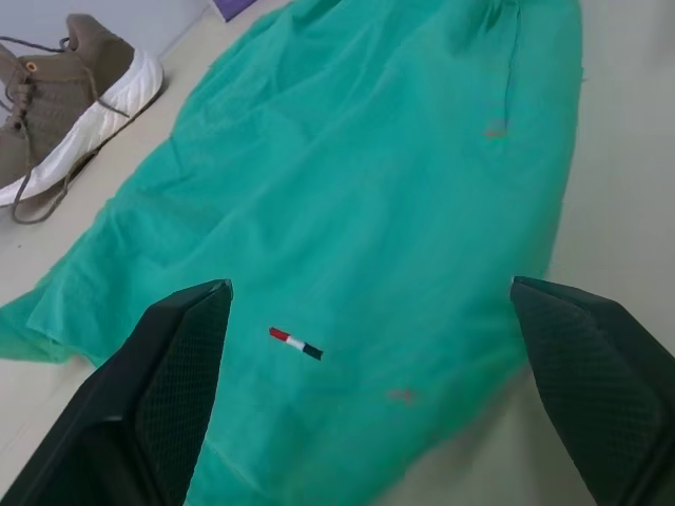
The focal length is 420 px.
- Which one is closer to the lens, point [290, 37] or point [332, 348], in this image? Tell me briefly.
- Point [332, 348].
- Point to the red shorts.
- No red shorts in view, so I can't say.
